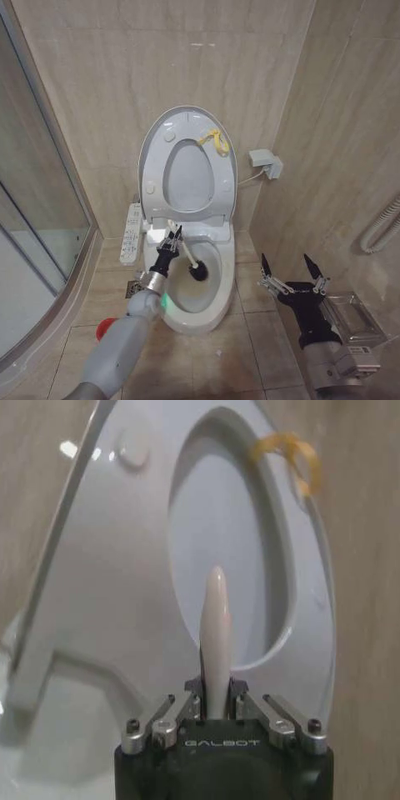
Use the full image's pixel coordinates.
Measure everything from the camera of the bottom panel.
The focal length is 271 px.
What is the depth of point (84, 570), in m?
0.243
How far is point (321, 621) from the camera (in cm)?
38.8
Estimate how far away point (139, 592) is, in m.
0.261
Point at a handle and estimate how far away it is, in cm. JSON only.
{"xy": [215, 626], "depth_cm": 19.0}
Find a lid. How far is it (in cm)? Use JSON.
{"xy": [120, 582], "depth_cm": 25.5}
